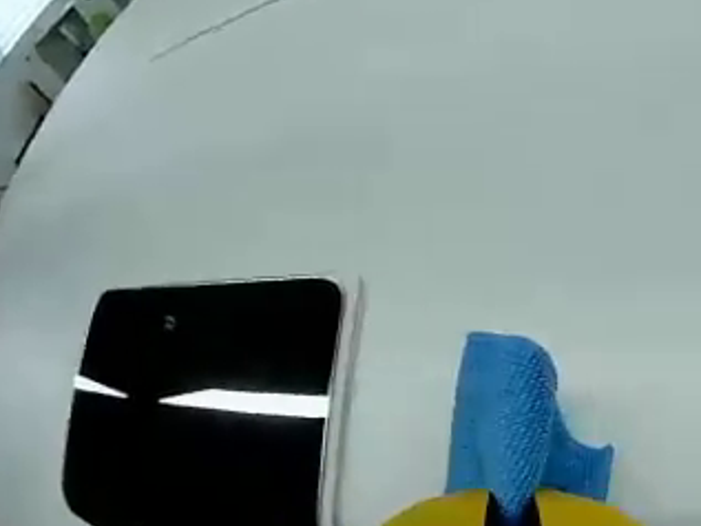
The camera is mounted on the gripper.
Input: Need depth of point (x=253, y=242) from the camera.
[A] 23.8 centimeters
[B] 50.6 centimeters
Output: [A] 23.8 centimeters
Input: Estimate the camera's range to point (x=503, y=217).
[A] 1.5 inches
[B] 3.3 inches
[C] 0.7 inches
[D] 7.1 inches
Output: [D] 7.1 inches
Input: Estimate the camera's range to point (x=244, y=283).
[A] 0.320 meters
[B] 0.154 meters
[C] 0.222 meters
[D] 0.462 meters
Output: [C] 0.222 meters
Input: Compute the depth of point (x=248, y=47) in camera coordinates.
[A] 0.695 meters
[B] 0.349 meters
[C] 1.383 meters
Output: [B] 0.349 meters
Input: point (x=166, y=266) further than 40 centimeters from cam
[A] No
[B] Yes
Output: [A] No
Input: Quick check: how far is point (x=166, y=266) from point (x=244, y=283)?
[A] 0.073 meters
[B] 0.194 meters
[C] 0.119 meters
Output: [A] 0.073 meters
